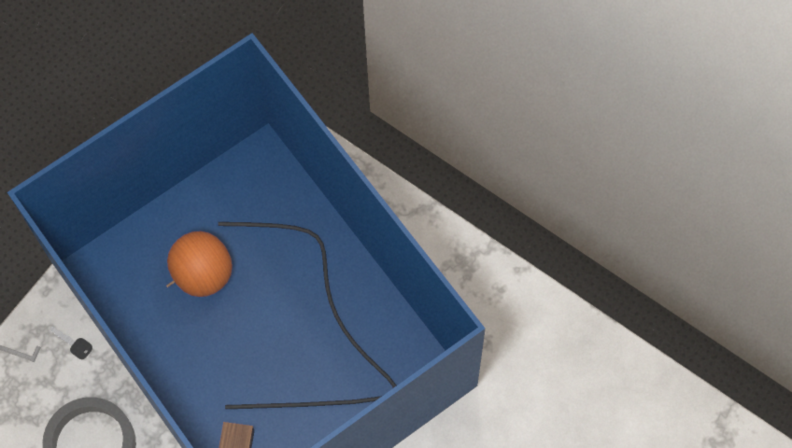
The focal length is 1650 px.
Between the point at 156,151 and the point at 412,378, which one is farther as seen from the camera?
the point at 156,151

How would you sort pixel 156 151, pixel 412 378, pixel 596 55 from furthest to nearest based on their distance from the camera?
pixel 596 55, pixel 156 151, pixel 412 378

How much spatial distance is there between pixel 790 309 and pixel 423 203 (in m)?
0.624

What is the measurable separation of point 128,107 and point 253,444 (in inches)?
39.50

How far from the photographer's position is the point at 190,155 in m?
1.860

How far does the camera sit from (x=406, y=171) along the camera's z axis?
261.5 centimetres

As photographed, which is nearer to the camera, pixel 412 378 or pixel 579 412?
pixel 412 378

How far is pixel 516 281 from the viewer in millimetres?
1858

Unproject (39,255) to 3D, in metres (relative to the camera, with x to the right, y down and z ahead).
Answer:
(-0.554, 0.049, 2.573)

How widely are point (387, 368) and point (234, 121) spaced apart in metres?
0.326

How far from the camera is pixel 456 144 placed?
2.528m

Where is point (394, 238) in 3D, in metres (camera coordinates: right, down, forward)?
(-0.001, 0.015, 1.701)

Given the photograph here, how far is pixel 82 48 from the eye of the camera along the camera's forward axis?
2.697 metres

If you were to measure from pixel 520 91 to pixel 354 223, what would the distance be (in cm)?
46.6

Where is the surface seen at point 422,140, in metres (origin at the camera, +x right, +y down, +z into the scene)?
(0.042, -0.132, 2.608)

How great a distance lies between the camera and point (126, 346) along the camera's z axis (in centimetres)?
183.4

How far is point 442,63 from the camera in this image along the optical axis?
230.7 cm

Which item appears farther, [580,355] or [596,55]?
[596,55]

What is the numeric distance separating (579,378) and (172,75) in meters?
1.108

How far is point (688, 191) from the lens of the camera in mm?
2136

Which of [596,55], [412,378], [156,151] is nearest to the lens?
[412,378]

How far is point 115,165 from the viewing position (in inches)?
69.33

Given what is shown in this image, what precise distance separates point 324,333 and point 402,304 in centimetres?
9.2
